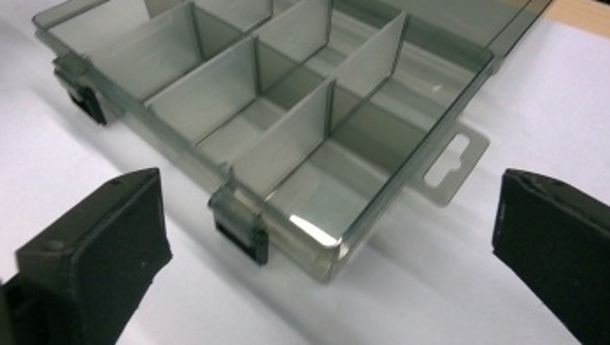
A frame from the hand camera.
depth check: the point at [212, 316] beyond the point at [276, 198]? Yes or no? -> no
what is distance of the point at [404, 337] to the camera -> 14.7 centimeters
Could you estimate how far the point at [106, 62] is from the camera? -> 18.1 centimeters
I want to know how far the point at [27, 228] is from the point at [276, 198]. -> 11.3 centimeters
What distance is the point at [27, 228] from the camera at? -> 16.9 centimeters
